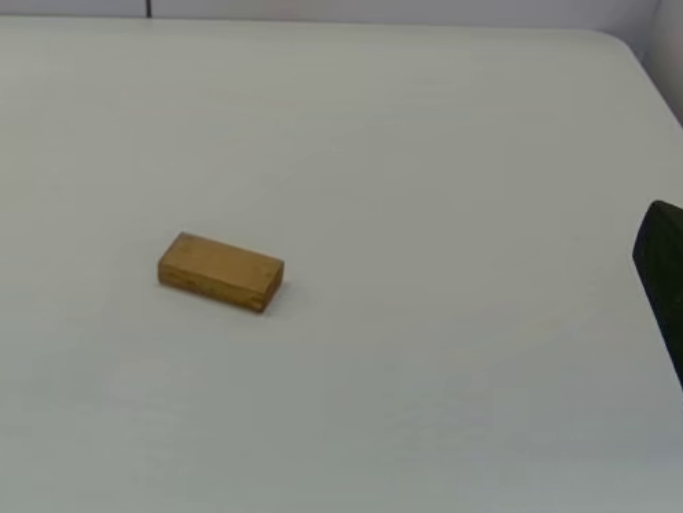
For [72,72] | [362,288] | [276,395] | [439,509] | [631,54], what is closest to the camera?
[439,509]

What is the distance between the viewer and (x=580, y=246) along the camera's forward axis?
0.507 m

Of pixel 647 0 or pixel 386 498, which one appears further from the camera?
pixel 647 0

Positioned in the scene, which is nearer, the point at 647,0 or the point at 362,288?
the point at 362,288

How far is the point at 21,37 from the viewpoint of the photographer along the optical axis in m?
0.671

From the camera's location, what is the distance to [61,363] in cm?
40.1

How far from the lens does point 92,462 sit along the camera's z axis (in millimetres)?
360

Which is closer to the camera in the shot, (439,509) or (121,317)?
(439,509)

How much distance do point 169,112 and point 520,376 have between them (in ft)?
0.990

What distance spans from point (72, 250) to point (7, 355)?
3.27 inches

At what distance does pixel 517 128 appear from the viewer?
607mm

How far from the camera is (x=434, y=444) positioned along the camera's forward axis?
388mm

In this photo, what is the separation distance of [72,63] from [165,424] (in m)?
0.359

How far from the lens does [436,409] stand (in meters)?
0.403

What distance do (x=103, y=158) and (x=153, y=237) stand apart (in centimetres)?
8.9

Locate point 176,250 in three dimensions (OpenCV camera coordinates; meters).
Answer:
(-0.086, -0.003, 0.450)

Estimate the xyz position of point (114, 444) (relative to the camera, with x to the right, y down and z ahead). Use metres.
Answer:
(-0.097, 0.081, 0.369)

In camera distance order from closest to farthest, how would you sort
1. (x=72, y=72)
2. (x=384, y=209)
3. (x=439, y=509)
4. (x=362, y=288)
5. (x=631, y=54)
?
1. (x=439, y=509)
2. (x=362, y=288)
3. (x=384, y=209)
4. (x=72, y=72)
5. (x=631, y=54)

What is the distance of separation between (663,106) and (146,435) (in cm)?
44.0

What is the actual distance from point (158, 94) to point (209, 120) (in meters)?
0.053

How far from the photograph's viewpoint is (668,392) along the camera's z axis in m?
0.425

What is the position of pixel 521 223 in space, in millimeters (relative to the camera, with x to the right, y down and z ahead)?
(99, -18, 522)

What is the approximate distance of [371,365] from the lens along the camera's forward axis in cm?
42.1
